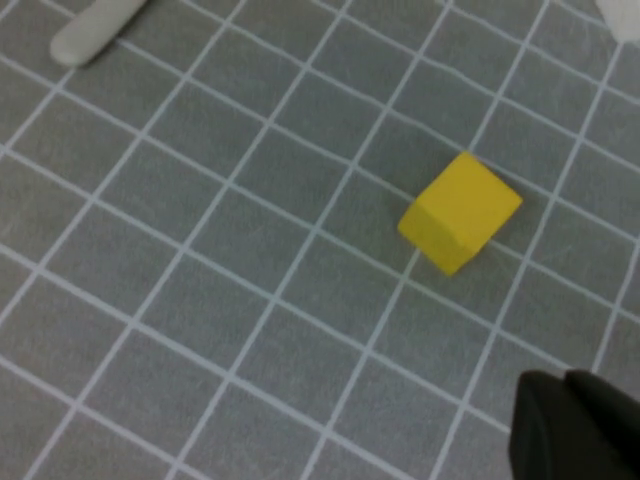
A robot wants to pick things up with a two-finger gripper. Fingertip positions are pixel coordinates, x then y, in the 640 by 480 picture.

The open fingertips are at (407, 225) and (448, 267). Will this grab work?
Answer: No

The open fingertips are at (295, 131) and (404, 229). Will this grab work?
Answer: No

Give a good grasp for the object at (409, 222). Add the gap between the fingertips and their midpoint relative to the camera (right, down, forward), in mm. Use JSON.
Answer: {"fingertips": [[404, 184], [495, 265]], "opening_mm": 58, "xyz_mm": [64, -15, 289]}

